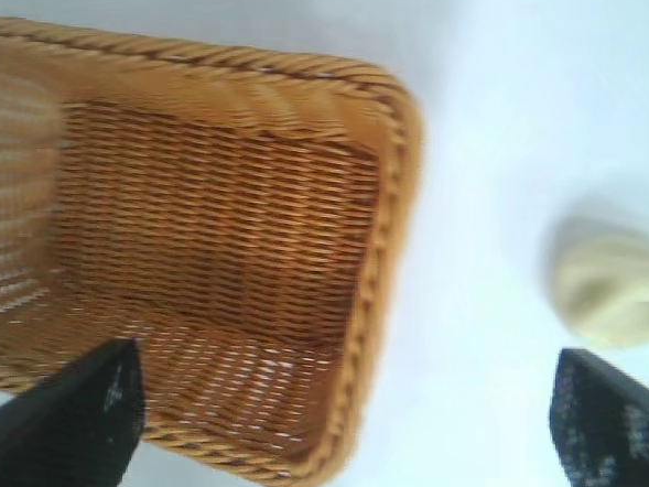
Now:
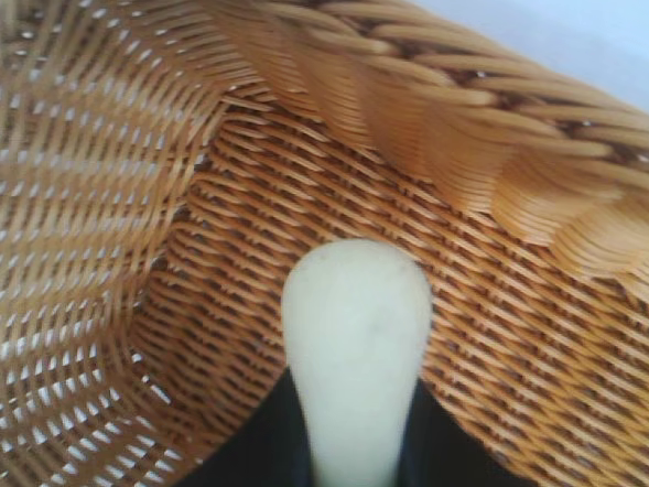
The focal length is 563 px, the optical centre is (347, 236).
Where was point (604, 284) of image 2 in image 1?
[258, 137]
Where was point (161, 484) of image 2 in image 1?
on the gripper
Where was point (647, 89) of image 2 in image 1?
[248, 26]
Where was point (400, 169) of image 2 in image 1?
[141, 112]
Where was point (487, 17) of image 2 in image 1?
[163, 17]
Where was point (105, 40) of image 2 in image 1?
out of view
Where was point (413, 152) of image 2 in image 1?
[125, 96]
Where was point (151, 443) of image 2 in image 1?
[64, 308]
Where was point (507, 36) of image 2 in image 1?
[175, 24]
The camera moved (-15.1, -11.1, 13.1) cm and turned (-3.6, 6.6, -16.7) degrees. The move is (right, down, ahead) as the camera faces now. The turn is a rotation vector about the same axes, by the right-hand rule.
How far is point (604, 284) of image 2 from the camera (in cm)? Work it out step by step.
In image 1: (258, 137)
Lens distortion: small
Without the rotation = (258, 137) rotated by (3.6, -6.6, 16.7) degrees = (228, 66)
Shift in x = 228 - 604 = -376 px
Pixels from centre = 228 - 347 = -119 px
Depth = (focal length · move right - pixels from centre · move ahead) / shift = (563 · (-15.1) - (-119) · 13.1) / (-376) = (-8501.3 - (-1558.9)) / (-376) = -6942.4 / (-376) = 18.5 cm
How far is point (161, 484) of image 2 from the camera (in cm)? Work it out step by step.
In image 1: it moves with the camera, so can't triangulate
Depth ≈ 6.8 cm
